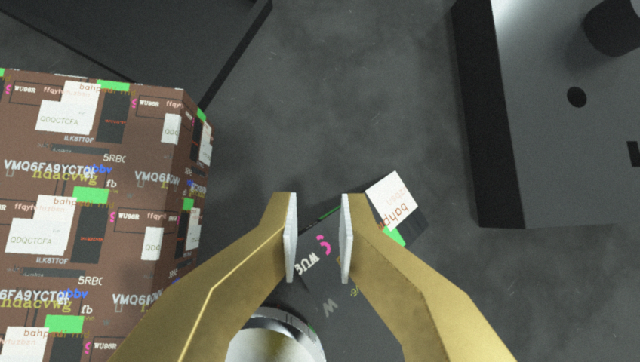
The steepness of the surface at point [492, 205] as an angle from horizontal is 90°.
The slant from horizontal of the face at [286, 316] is 90°.
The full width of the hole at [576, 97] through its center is 1.5 centimeters.
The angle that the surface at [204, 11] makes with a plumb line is 90°.
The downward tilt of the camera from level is 79°.
